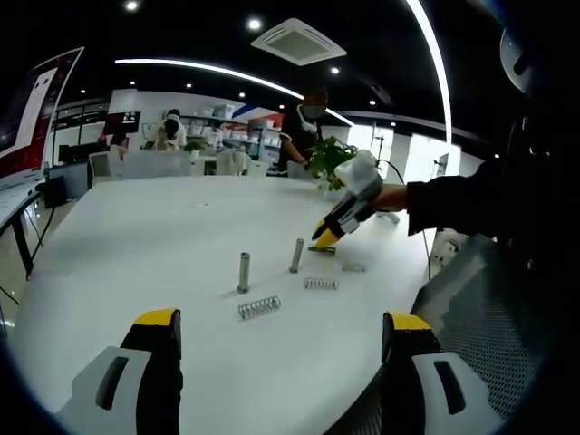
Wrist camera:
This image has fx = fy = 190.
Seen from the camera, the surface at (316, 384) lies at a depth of thirteen centimetres.
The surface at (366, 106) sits four hundred forty-one centimetres from the camera.
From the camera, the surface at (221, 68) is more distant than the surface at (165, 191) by one hundred eighty-seven centimetres.
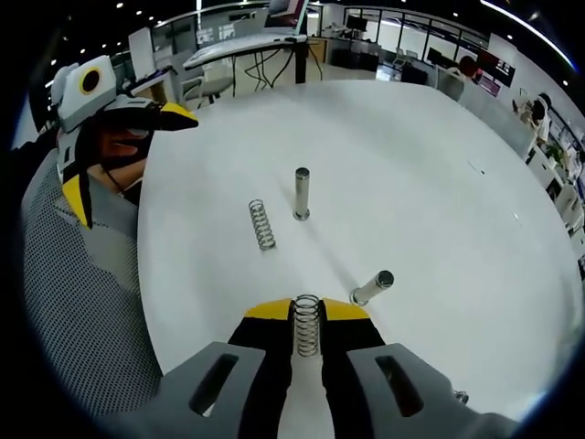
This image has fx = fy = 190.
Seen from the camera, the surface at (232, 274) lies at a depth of sixteen centimetres.
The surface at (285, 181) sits twenty-three centimetres from the camera.
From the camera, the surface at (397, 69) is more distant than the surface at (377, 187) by three hundred forty-three centimetres.
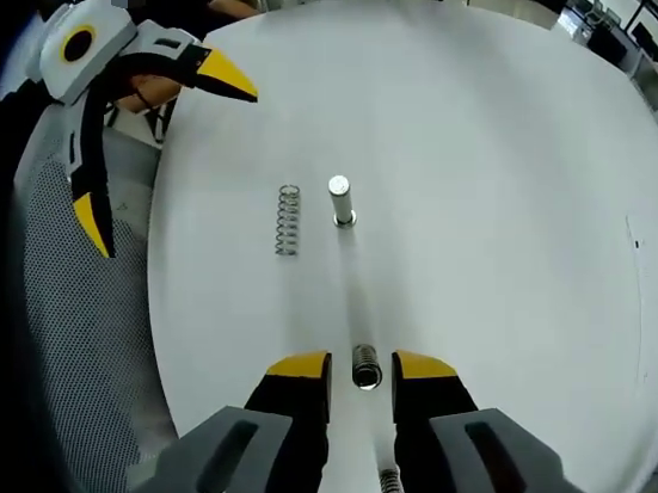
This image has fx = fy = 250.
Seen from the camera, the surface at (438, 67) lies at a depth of twenty-two centimetres.
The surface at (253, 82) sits twenty-four centimetres from the camera.
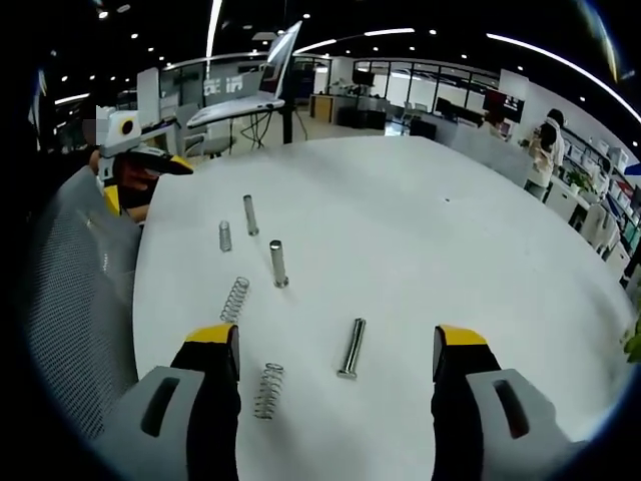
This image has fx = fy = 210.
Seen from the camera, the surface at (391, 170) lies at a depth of fifty-two centimetres.
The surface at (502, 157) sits seventy centimetres from the camera.
